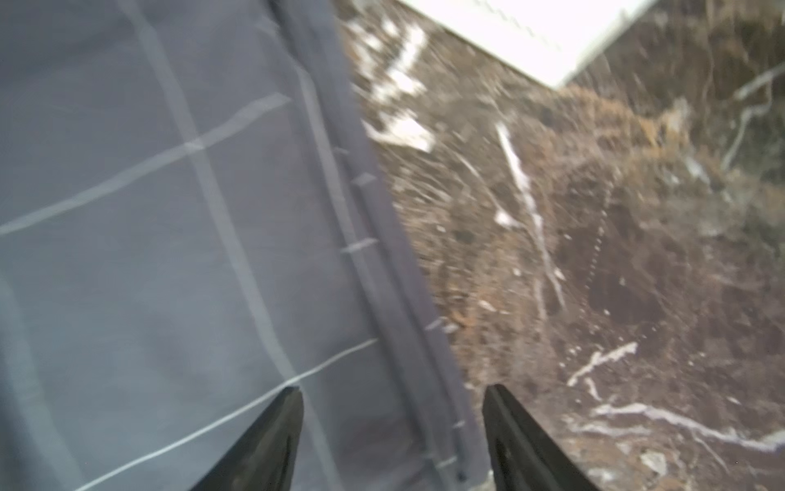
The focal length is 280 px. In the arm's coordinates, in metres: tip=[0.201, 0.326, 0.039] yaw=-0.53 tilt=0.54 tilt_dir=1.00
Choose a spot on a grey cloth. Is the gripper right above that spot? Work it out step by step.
Grey cloth: at (211, 275)
Where the gripper would land: (389, 371)
Gap right in the image: about -0.079 m
Gap up in the image: about 0.040 m
Image right, in the arm's axes = (cos(yaw), sin(yaw)) = (cos(-0.53), sin(-0.53)) = (0.863, -0.506)
Image up, in the arm's axes = (-sin(yaw), cos(yaw)) = (0.506, 0.863)
Move = gap right * image right + gap up * image up = -0.079 * (0.863, -0.506) + 0.040 * (0.506, 0.863) = (-0.048, 0.074) m
Goal = tip + move = (0.201, 0.326) + (-0.048, 0.074) = (0.153, 0.400) m
Distance to move = sqrt((-0.048)^2 + 0.074^2) = 0.088 m
Lined up (within 0.02 m)? 0.088 >= 0.02, so no
